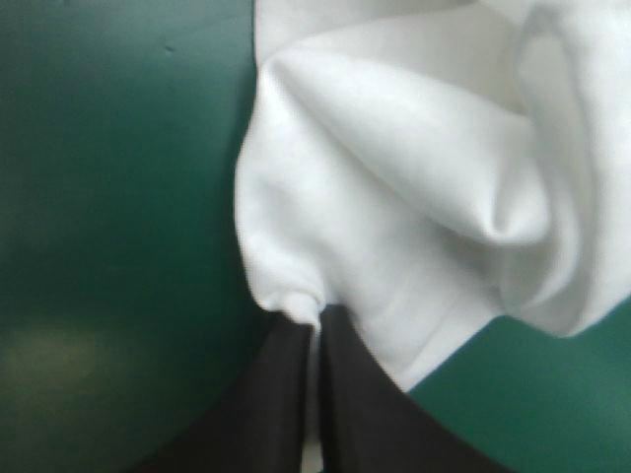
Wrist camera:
In camera coordinates, the spot at pixel <338, 329> has a depth of 101 millimetres.
The T-shirt at <424, 168> lies at a distance from the spot at pixel <269, 180> of about 33 millimetres.
The camera depth at the spot at pixel <103, 315> is 110 millimetres.
Measured from the camera, the T-shirt at <424, 168> is 103 millimetres away.
